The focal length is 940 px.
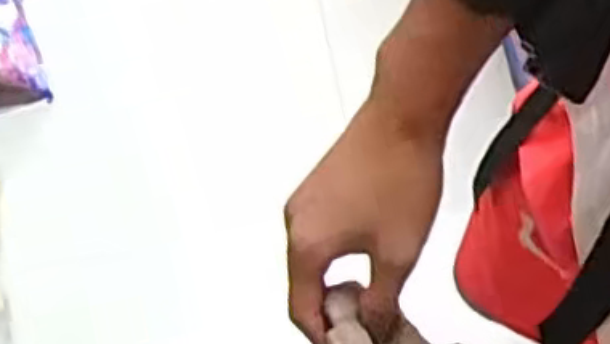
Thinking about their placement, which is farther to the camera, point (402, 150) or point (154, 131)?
point (154, 131)

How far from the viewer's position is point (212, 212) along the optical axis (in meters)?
2.017

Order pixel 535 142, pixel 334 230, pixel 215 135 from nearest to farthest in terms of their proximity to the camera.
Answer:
pixel 334 230 < pixel 535 142 < pixel 215 135

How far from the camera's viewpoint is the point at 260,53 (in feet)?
6.827

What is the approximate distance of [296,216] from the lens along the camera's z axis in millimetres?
503

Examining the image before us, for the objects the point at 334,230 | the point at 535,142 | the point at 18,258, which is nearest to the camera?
the point at 334,230

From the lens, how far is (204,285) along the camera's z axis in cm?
200.7

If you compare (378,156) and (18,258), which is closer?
(378,156)

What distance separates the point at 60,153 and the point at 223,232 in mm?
391

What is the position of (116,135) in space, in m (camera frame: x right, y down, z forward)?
(-0.384, -0.073, 1.921)

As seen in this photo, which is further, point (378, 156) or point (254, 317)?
point (254, 317)

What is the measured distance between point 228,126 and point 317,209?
5.079 ft

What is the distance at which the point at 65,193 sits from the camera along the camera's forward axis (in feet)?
6.121

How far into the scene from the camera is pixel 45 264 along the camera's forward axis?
1842 millimetres

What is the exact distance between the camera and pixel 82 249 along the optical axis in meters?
1.884

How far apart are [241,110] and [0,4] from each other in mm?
588

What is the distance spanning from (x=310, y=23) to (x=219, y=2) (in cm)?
21.6

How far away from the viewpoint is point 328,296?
1.691 feet

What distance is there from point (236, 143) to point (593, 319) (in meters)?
1.551

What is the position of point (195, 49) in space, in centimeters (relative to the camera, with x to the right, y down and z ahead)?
(-23.4, -26.2, 201.2)

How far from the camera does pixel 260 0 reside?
211.6 centimetres

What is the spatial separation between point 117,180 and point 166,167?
4.15 inches

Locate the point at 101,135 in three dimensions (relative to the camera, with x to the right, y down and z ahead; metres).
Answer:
(-0.410, -0.073, 1.903)
